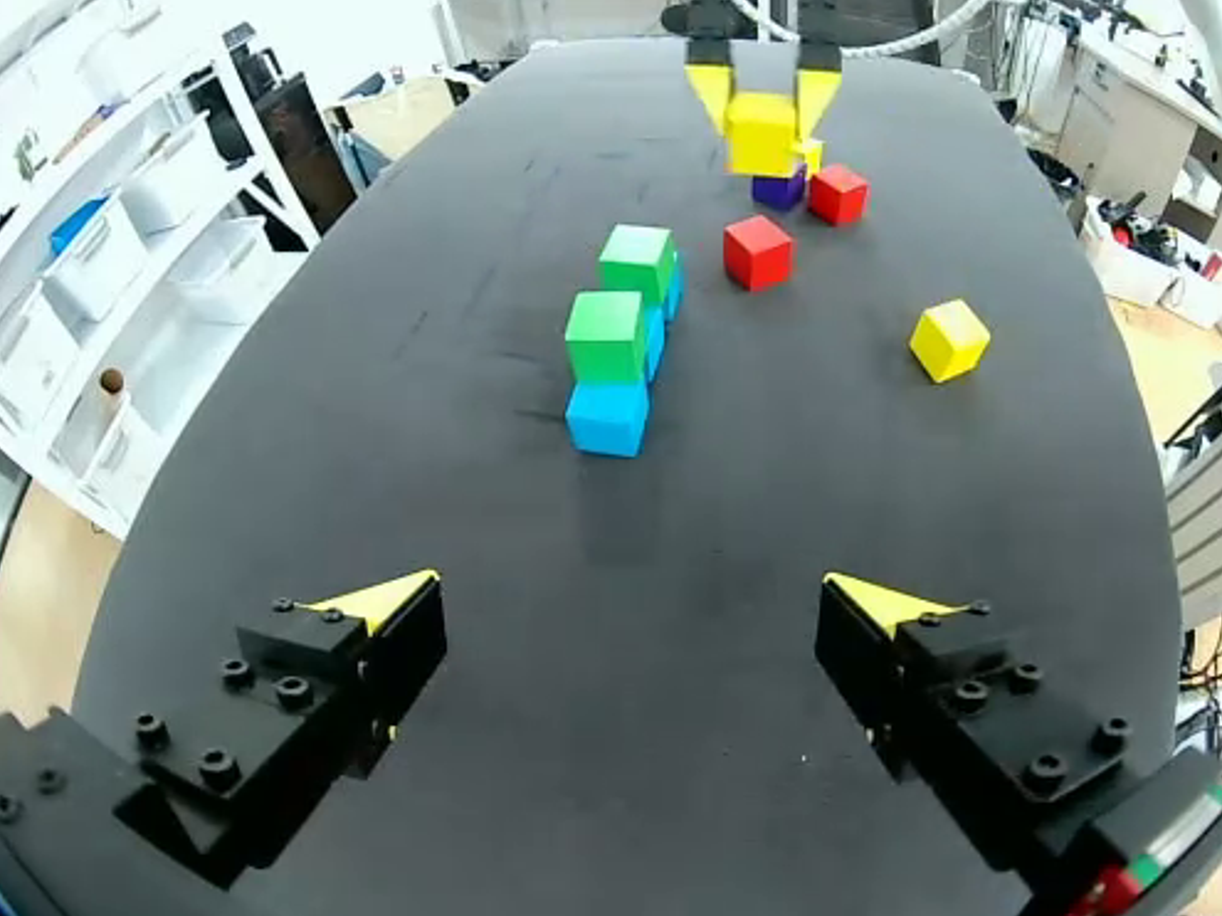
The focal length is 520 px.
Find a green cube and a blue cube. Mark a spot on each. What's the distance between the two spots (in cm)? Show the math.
Green cube: pixel (608, 332), depth ≈ 21.9 cm
Blue cube: pixel (608, 416), depth ≈ 22.8 cm
Difference in the image plane ≈ 3.6 cm
Depth difference = 22.8 − 21.9 = 0.9 cm
Total distance = √(difference in the image plane² + depth difference²) = √(3.6² + 0.9²) = 3.7 cm
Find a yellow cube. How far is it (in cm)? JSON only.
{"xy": [946, 341], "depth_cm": 23.3}
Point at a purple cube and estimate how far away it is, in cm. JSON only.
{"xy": [778, 193], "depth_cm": 34.6}
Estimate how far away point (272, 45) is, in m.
1.318
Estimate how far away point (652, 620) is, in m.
0.200
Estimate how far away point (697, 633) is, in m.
0.195
